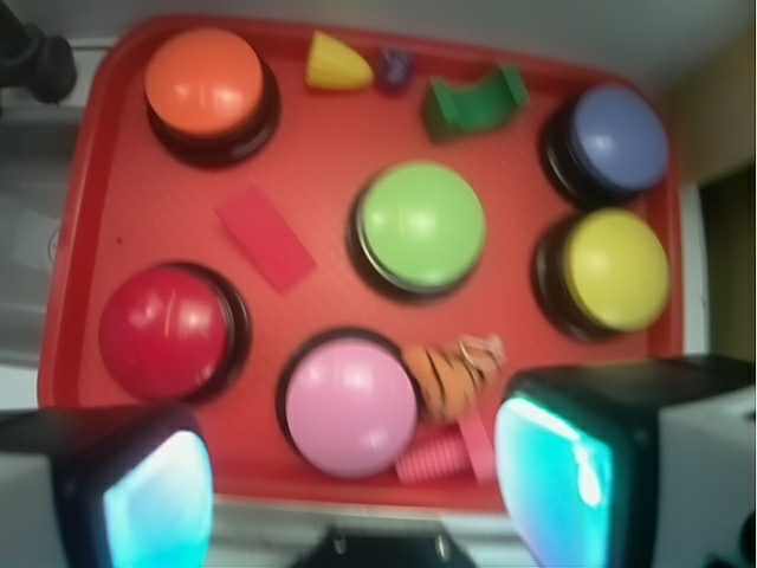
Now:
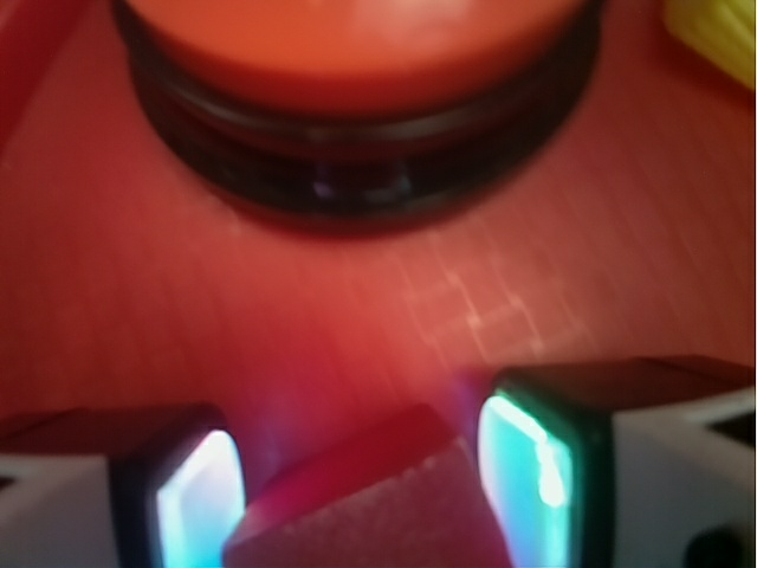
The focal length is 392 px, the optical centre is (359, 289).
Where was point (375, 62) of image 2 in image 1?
[221, 126]
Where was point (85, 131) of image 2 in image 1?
[141, 156]
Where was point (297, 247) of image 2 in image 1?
[217, 173]
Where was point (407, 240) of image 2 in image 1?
[246, 164]
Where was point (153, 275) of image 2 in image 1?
[178, 191]
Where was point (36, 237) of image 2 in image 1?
[135, 190]
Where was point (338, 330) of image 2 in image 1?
[233, 191]
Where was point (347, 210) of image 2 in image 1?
[226, 158]
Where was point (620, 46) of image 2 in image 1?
[296, 94]
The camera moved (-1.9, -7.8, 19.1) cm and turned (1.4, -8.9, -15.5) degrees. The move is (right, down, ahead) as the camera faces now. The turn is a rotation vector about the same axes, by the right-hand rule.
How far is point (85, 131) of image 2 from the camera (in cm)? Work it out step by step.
Same point in image 1: (141, 156)
Lens distortion: too large to triangulate
Depth ~ 7.6 cm
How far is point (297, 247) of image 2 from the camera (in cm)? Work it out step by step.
Same point in image 1: (217, 173)
Lens distortion: small
With the camera's turn undone = (217, 173) rotated by (-1.4, 8.9, 15.5) degrees = (316, 163)
Disparity in y = 163 - 247 = -84 px
Pixels from centre = 163 - 289 = -126 px
Depth = (focal length * move down - pixels from centre * move ahead) / disparity = (392 * (-7.8) - (-126) * 19.1) / (-84) = (-3057.6 - (-2406.6)) / (-84) = -651 / (-84) = 7.8 cm
